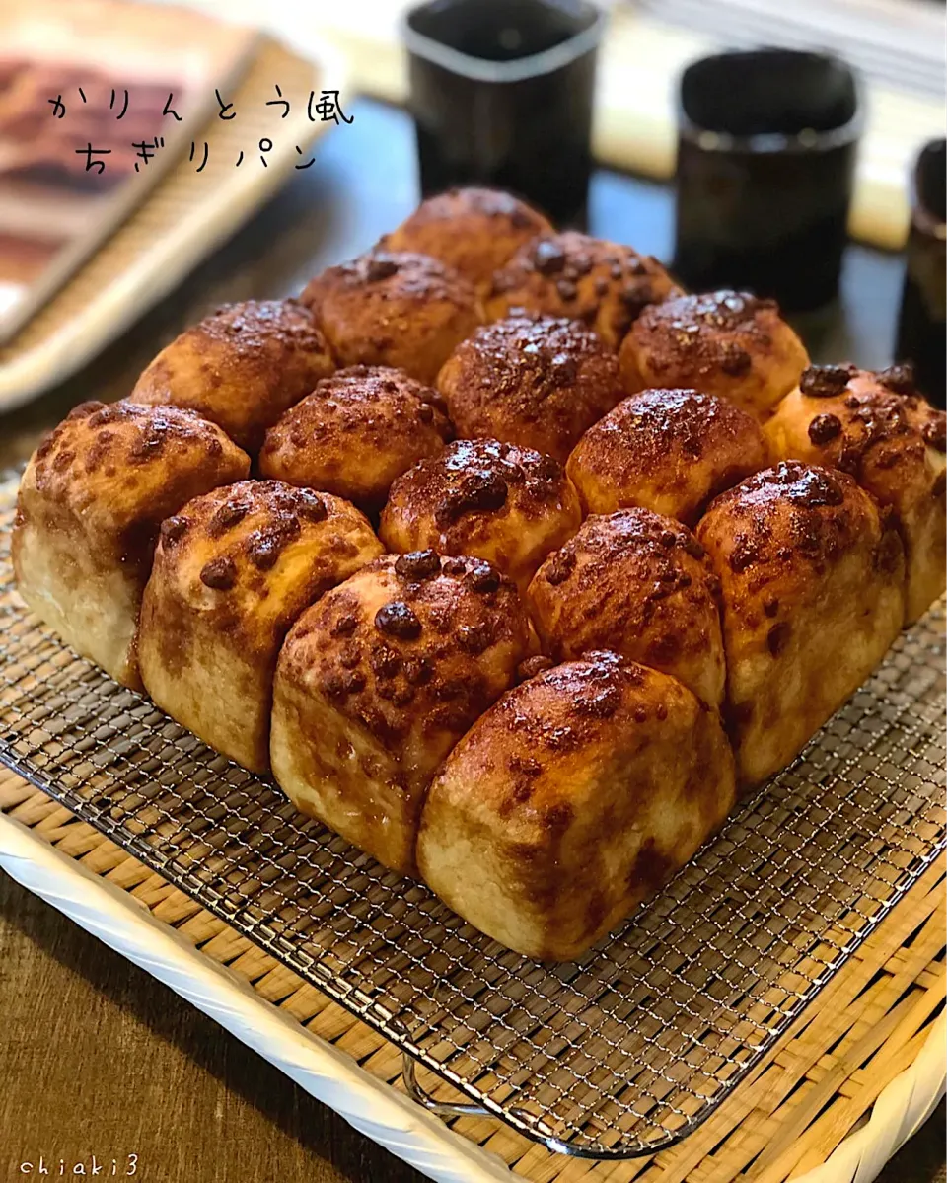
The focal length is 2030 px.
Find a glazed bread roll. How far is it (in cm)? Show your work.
Position in the image: (389, 690)
Endpoints: (318, 818), (465, 559)
Apparent size = sqrt((465 - 318)^2 + (818 - 559)^2) = 298 px
Physical size ≈ 6.2 cm
Distance = focal length * physical size / apparent size = 2030 * 6.2 / 298 = 42.2 cm
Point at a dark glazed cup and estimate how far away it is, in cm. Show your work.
Position in the image: (766, 173)
Endpoints: (762, 293), (771, 49)
Apparent size = sqrt((771 - 762)^2 + (293 - 49)^2) = 244 px
Physical size ≈ 7.7 cm
Distance = focal length * physical size / apparent size = 2030 * 7.7 / 244 = 64.1 cm
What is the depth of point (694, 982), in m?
0.444
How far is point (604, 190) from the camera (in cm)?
73.5
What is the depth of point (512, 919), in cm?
41.5
